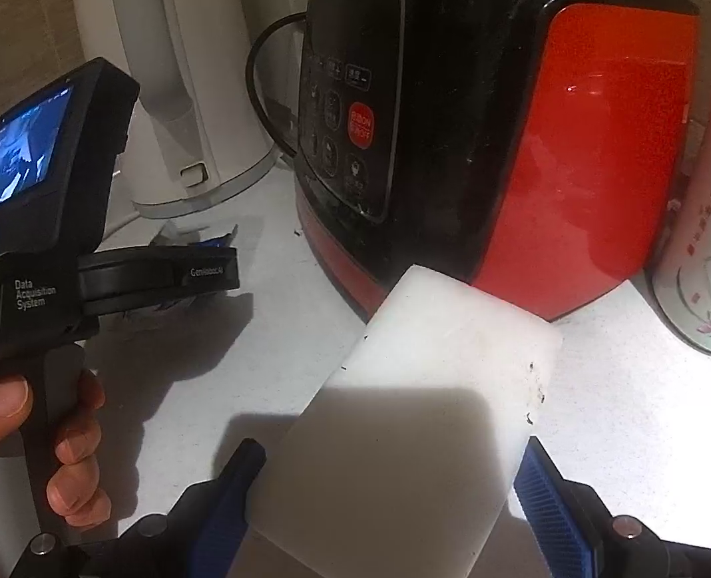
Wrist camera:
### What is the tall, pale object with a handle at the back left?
It looks like an electric kettle.

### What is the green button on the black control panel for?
The coloured button on the black panel is red, not green, and its label seems to mark it as an on/off button.

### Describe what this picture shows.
A gripper with blue pads is around a white block on a pale surface, with a red and black appliance behind it and a hand holding a black device with a screen on the left.

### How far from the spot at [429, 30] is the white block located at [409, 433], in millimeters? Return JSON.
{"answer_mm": 123}

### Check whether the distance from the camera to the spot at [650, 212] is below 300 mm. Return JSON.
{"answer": true}

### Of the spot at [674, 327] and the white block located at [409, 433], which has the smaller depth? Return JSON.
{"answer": "white block located at [409, 433]"}

